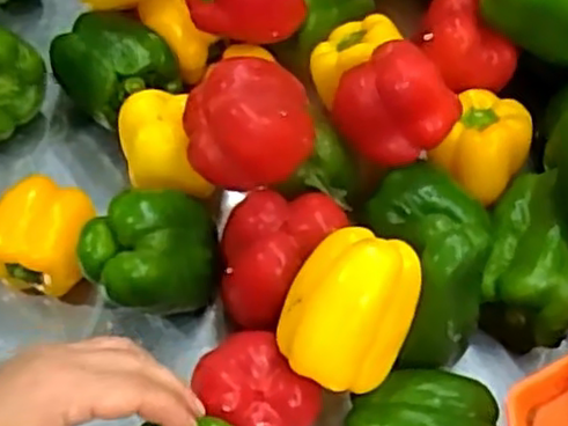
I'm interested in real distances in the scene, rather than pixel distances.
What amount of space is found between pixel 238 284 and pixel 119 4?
0.909 ft

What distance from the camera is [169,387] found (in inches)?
16.60

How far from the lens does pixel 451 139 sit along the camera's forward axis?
62.0cm

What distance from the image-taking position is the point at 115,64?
625mm

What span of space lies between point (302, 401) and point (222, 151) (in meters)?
0.171

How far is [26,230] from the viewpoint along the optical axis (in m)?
0.565

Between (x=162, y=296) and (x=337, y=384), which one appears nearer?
(x=337, y=384)

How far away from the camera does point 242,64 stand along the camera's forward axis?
0.536 m

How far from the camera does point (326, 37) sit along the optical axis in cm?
66.9

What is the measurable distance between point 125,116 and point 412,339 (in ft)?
0.866

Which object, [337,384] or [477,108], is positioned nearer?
[337,384]

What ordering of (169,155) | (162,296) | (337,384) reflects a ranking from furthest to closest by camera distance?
(169,155)
(162,296)
(337,384)

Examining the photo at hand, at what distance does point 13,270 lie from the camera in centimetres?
57.8

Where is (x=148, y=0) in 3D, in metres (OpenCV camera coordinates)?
(-0.112, -0.176, 0.669)

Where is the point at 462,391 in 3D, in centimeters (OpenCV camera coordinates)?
(11.4, 11.4, 50.8)

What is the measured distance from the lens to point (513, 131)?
1.993 feet

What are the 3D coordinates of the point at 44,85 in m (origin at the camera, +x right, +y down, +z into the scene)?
(-0.196, -0.105, 0.665)

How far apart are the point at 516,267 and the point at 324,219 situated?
5.48 inches

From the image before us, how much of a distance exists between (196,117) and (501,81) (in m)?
0.262

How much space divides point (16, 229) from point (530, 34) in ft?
1.293

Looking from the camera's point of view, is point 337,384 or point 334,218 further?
point 334,218

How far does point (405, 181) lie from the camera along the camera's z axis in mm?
588

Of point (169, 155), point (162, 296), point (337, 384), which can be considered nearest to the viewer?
point (337, 384)
